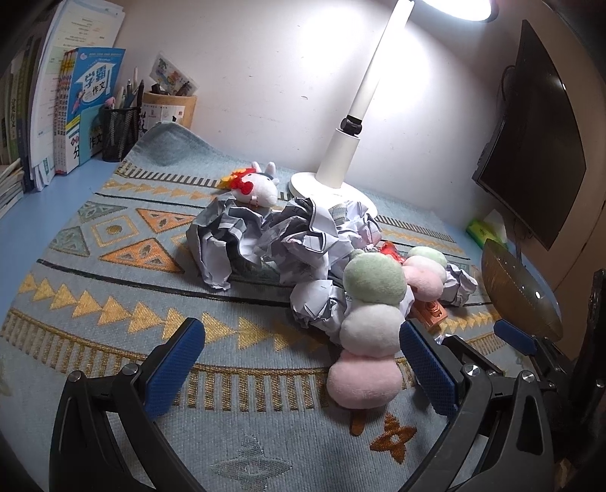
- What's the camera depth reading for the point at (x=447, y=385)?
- About 6.1cm.
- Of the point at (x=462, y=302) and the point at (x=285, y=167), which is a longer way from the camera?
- The point at (x=285, y=167).
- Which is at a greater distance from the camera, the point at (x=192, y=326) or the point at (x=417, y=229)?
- The point at (x=417, y=229).
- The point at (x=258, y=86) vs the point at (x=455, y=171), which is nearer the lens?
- The point at (x=258, y=86).
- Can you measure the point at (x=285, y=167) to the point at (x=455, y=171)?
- About 44.0cm.
